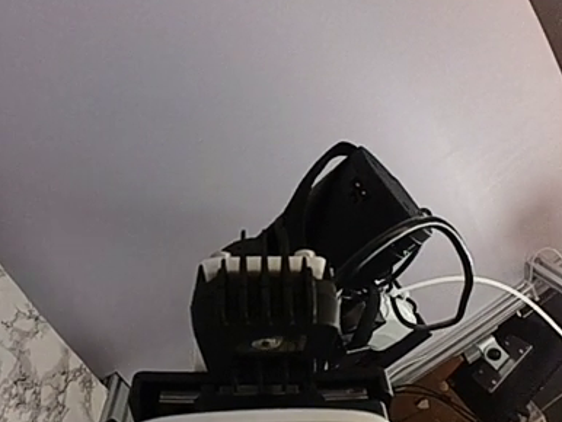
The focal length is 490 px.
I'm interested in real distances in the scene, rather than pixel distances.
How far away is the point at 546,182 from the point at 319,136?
424 mm

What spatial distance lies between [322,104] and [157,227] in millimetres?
303

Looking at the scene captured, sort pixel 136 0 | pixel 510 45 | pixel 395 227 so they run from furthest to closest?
1. pixel 510 45
2. pixel 136 0
3. pixel 395 227

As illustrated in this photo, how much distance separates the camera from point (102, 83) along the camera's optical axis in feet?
2.153

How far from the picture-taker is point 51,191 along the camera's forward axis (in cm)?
67.9

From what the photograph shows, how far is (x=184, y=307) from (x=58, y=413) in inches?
10.09

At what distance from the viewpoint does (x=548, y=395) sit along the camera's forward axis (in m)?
2.769

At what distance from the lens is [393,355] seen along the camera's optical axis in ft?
1.680

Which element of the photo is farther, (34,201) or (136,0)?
(34,201)

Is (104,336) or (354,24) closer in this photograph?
(354,24)

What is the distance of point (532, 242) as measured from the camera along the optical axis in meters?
0.807

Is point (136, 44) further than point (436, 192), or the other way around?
point (436, 192)

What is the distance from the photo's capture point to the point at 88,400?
655 mm

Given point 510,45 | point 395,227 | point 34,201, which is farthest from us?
point 510,45

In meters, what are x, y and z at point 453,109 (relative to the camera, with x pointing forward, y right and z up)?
(0.734, 0.273, 0.159)

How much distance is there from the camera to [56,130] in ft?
2.167

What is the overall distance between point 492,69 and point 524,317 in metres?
0.453

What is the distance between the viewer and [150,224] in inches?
28.02

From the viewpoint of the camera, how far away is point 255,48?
2.216ft

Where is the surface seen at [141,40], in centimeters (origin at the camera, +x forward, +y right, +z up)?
(65.1, -19.5, 24.4)

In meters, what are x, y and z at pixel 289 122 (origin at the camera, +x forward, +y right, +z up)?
(0.705, 0.012, 0.127)

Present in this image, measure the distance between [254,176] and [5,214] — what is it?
0.390m

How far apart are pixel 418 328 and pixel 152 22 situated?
531mm
